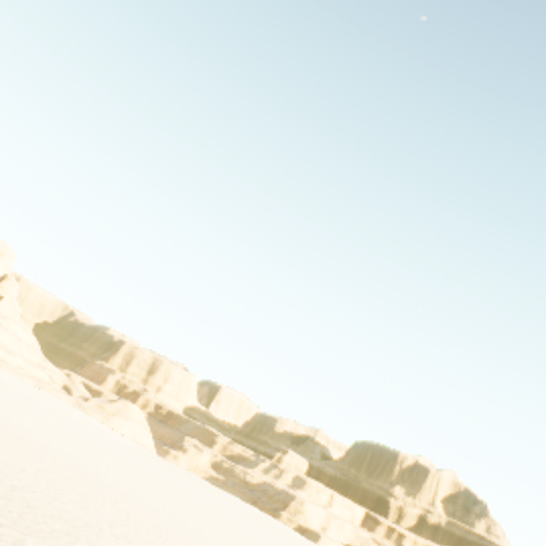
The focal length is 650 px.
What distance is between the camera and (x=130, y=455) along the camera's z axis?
6287cm

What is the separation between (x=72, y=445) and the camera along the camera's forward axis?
121ft

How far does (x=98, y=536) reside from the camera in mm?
15600

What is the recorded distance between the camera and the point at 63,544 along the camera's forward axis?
12891 millimetres

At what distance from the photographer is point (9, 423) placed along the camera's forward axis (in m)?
29.6

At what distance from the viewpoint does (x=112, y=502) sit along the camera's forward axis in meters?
23.0

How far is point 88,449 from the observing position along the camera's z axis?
40466 millimetres

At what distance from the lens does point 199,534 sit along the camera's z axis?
2839cm

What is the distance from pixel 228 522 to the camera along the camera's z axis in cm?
4627
